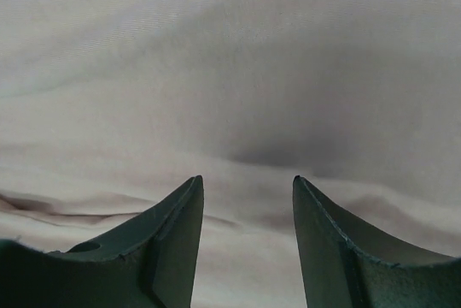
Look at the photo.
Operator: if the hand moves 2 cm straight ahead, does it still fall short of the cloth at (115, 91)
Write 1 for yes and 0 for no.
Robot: 1
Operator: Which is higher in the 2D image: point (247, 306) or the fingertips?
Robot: the fingertips
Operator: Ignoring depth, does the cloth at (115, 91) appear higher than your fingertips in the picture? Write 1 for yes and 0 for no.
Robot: 1
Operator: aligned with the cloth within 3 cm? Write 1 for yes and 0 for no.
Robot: 0
